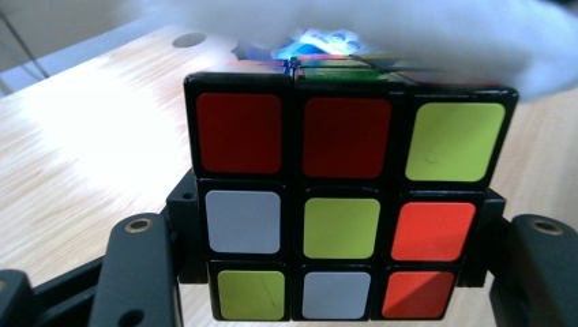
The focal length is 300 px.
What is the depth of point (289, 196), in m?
0.067
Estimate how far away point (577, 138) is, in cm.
23.7
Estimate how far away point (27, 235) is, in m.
0.216
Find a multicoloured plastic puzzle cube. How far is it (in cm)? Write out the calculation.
Location: (341, 205)
Edges: (198, 189), (487, 185)
Span in pixels = √((487 − 198)² + (189 − 185)²) = 289 px
Physical span ≈ 6.5 cm
Distance from the camera = focal length × physical span ÷ span in pixels = 300 × 6.5 ÷ 289 = 6.7 cm
